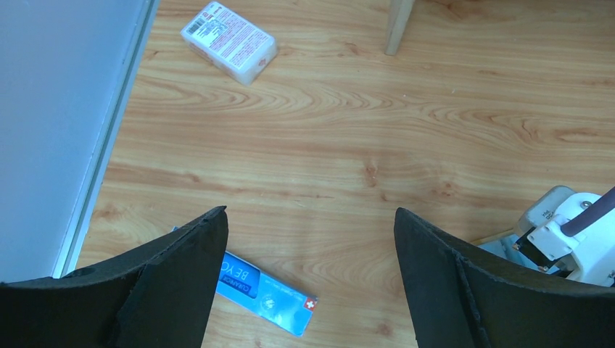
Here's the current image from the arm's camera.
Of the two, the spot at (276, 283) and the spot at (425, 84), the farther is the spot at (425, 84).
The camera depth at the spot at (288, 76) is 415 mm.
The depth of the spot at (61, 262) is 396 mm.
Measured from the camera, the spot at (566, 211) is 193 mm away.
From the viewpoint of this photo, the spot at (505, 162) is 374 mm away.
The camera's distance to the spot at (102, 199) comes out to 369 mm.
